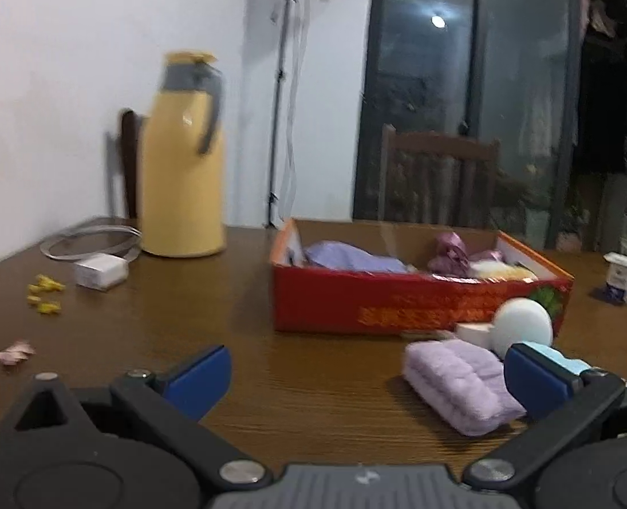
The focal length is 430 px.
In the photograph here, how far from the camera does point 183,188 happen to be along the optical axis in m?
0.606

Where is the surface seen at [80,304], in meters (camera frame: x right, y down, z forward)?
(-0.278, 0.059, 0.451)

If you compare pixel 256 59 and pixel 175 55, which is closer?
pixel 175 55

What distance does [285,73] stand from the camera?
1.950 meters

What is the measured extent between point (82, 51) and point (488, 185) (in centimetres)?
127.3

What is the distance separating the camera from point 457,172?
144.1 centimetres

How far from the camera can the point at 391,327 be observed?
42.7 cm

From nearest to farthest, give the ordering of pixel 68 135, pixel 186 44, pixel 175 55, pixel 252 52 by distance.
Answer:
pixel 175 55
pixel 68 135
pixel 186 44
pixel 252 52

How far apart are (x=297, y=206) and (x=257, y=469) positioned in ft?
6.853

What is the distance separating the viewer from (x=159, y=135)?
586 mm

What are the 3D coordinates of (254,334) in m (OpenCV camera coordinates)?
(-0.060, 0.080, 0.425)

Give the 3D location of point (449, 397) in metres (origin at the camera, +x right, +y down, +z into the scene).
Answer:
(0.097, 0.105, 0.289)

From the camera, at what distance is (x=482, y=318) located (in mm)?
423

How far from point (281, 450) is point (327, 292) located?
18.0 cm

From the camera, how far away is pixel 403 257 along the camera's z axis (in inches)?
25.00

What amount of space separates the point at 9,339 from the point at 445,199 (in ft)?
4.615

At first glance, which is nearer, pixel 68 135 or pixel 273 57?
pixel 68 135

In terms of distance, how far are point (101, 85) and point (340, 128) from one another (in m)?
1.380

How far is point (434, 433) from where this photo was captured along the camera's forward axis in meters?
0.284

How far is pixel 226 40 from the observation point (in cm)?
164.6

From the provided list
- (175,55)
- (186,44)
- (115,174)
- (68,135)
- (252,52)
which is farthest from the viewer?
(252,52)

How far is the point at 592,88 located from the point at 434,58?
4.355ft
